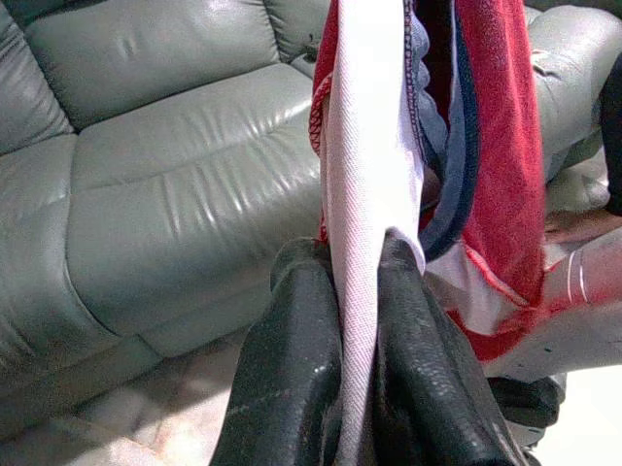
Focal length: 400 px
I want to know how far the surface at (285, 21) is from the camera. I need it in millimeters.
The surface at (285, 21) sits about 931 mm away.
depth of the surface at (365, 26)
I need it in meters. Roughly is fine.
I'd say 0.07 m.
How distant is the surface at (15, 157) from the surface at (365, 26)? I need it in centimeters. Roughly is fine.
The distance is about 92 cm.
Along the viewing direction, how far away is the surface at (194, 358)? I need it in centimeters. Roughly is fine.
84 cm from the camera.
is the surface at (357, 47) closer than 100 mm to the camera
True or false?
true
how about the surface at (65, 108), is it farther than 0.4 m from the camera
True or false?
true
